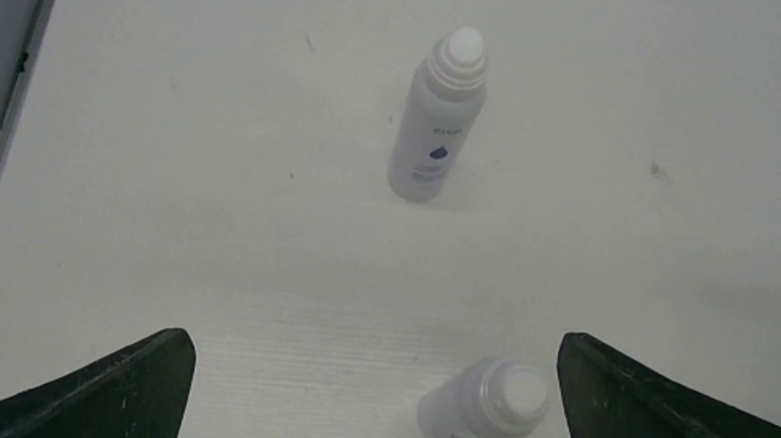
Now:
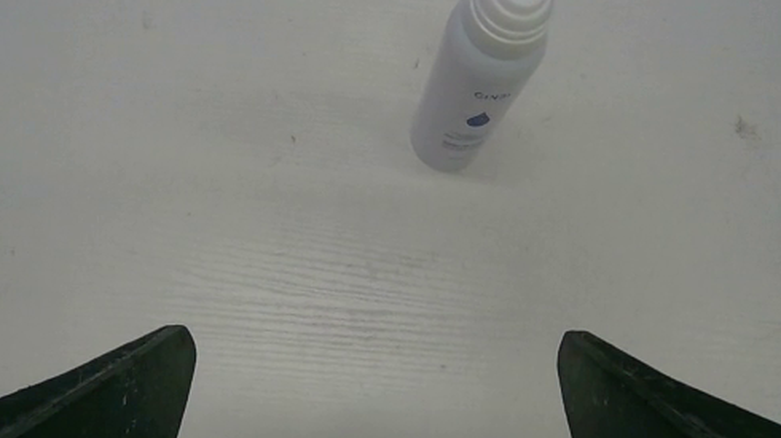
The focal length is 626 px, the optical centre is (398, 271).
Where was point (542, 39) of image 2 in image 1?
[482, 85]
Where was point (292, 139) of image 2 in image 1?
[290, 177]
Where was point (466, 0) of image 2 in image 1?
[425, 61]
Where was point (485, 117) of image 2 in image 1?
[444, 150]
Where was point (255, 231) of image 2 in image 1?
[260, 250]
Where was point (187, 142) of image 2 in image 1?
[204, 179]
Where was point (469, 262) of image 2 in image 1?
[437, 273]
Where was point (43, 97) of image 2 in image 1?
[86, 145]
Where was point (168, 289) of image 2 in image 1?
[187, 297]
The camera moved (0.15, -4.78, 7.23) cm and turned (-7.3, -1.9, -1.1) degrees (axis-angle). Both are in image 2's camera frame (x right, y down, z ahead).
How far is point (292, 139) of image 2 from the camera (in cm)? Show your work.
Same point in image 1: (290, 177)
Lens distortion: small
With the camera's turn undone = (290, 177) rotated by (7.3, 1.9, 1.1) degrees = (311, 92)
Disparity in y = 92 − 139 = -47 px
Pixels from centre = 92 − 271 = -179 px
Depth = (focal length × move down − pixels from centre × move ahead) ÷ disparity = (626 × (-4.78) − (-179) × 7.23) ÷ (-47) = (-2992.28 − (-1294.17)) ÷ (-47) = -1698.11 ÷ (-47) = 36.1 cm
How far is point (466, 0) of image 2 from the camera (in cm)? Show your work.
Same point in image 1: (425, 61)
Lens distortion: small
With the camera's turn undone = (425, 61) rotated by (7.3, 1.9, 1.1) degrees = (453, -32)
Disparity in y = -32 − 0 = -32 px
Pixels from centre = -32 − 271 = -303 px
Depth = (focal length × move down − pixels from centre × move ahead) ÷ disparity = (626 × (-4.78) − (-303) × 7.23) ÷ (-32) = (-2992.28 − (-2190.69)) ÷ (-32) = -801.59 ÷ (-32) = 25.0 cm
